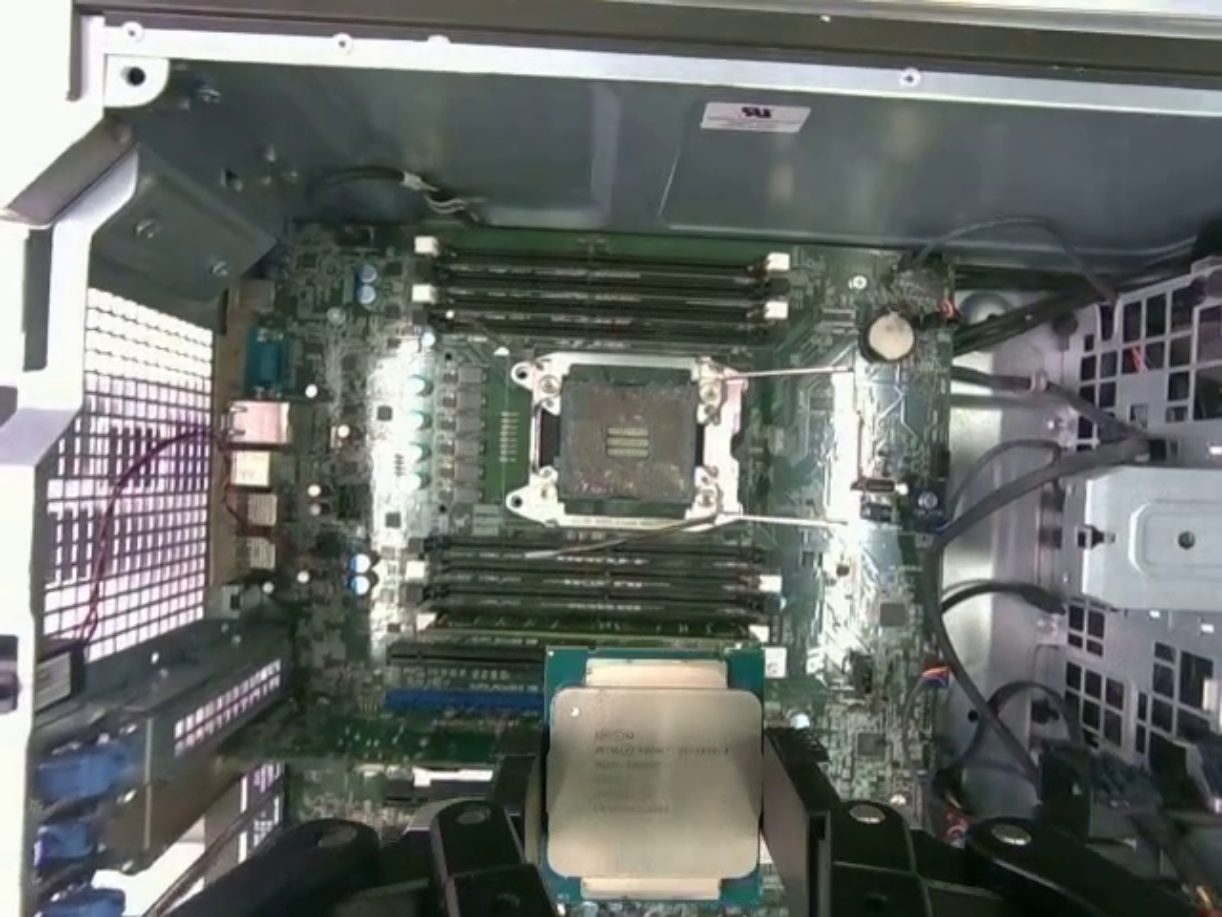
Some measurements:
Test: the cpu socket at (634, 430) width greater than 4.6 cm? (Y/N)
Y
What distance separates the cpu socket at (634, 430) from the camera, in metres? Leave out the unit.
0.329
